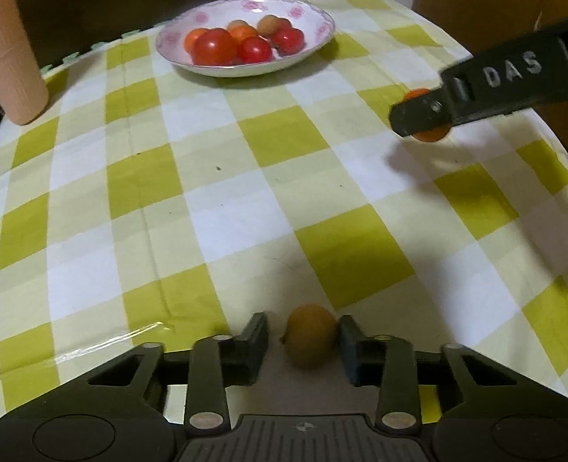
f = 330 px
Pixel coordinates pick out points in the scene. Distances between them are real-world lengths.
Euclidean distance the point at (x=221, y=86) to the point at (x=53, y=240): 19.0 cm
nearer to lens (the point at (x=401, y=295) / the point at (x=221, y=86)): the point at (x=401, y=295)
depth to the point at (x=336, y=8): 36.1 cm
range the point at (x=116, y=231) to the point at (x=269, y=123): 13.8 cm
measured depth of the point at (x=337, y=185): 21.4 cm
